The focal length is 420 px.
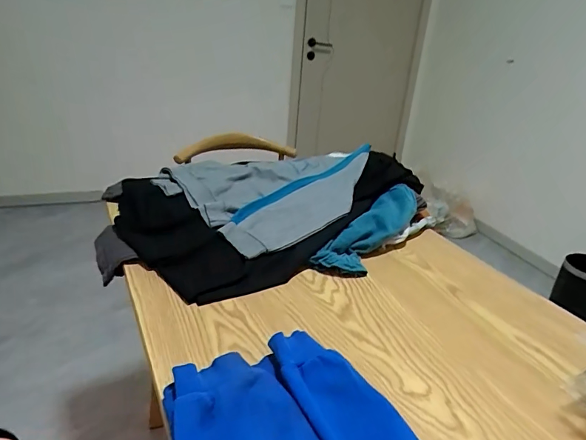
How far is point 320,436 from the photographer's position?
0.395 metres

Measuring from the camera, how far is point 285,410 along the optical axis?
41.6 cm

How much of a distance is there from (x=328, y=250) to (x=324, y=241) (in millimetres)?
20

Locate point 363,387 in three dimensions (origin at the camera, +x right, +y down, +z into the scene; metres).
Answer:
(0.075, 0.178, 0.442)

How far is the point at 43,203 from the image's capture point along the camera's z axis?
234.5cm

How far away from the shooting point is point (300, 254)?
0.703 metres

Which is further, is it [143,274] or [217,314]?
[143,274]

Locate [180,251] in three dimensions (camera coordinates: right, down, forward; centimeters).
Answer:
(-18.6, 5.2, 68.5)

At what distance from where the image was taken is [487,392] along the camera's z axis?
484mm

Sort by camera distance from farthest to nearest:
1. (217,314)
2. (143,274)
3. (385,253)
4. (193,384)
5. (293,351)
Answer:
1. (385,253)
2. (143,274)
3. (217,314)
4. (293,351)
5. (193,384)

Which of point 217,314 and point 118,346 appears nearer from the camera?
point 217,314

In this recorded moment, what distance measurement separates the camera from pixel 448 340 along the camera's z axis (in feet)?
1.833

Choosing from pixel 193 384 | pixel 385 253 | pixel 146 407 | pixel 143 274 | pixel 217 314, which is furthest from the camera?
pixel 146 407

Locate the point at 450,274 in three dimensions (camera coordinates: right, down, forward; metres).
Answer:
(0.275, 0.095, 0.724)

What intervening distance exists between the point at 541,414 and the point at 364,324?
0.731 feet

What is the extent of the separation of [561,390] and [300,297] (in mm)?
345

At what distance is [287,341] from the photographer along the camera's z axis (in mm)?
496

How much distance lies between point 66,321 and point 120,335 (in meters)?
0.250

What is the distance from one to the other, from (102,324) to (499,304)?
1585mm

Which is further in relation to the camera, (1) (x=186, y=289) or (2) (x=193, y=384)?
(1) (x=186, y=289)

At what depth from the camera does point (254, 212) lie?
768 mm

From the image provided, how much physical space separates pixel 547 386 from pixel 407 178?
1.605 feet

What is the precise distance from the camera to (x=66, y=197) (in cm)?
240.1
